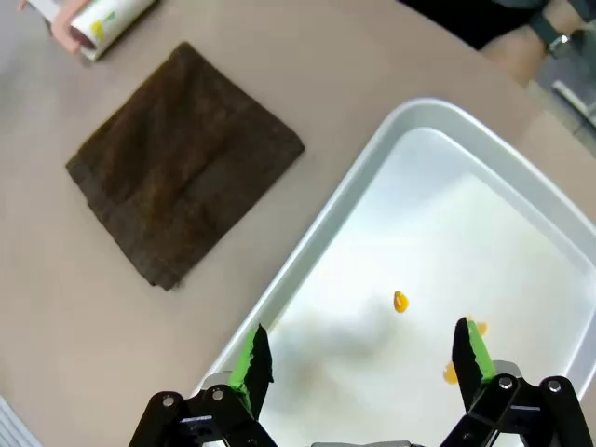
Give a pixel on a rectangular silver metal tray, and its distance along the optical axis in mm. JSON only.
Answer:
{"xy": [447, 214], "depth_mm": 250}

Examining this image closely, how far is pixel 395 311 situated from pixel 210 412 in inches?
7.16

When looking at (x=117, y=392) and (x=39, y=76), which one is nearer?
(x=117, y=392)

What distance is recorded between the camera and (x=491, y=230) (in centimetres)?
24.8

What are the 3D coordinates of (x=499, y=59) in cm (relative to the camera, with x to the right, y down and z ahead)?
(23.7, -20.1, 30.3)

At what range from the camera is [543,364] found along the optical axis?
228 mm

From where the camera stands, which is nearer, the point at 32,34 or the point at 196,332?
the point at 196,332

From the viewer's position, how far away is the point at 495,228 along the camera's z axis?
248 mm

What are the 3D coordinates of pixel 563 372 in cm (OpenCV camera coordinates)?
(25.4, 13.0, 22.5)

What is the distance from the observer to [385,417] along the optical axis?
0.745ft

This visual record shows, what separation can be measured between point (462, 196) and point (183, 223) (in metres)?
0.220

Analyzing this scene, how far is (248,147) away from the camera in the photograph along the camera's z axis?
0.255 m

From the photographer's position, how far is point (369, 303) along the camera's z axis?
0.241 metres

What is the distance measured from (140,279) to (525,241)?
0.321m

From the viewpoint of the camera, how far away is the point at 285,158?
254mm

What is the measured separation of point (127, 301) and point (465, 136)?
0.999ft

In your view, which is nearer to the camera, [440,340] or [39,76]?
[440,340]

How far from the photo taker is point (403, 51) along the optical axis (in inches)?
10.89
